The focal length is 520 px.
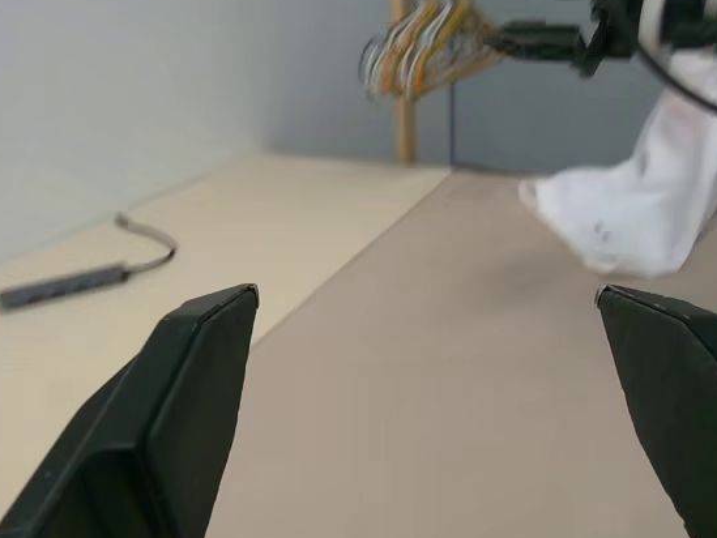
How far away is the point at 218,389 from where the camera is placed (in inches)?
3.12

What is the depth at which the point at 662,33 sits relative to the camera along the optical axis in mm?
311

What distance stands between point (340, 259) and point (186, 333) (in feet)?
1.609

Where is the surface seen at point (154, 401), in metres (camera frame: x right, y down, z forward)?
(-0.025, 0.016, 0.064)

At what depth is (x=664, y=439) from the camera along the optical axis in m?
0.080

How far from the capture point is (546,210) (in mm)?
623

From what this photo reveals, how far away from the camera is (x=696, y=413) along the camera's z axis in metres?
0.071

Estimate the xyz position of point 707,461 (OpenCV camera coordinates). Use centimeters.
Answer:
(4.9, 2.7, 6.9)

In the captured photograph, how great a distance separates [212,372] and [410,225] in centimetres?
57.4

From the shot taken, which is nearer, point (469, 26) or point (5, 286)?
point (5, 286)

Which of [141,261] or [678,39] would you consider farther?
[141,261]

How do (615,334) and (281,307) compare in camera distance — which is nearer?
(615,334)

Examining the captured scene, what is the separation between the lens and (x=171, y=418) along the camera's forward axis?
6.5 cm

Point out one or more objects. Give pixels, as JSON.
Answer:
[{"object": "shorts", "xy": [652, 182]}]

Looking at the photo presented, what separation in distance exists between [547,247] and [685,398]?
1.634 ft

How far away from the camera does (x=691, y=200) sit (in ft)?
1.633

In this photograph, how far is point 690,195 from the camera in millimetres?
498

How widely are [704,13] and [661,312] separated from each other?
31.3 centimetres
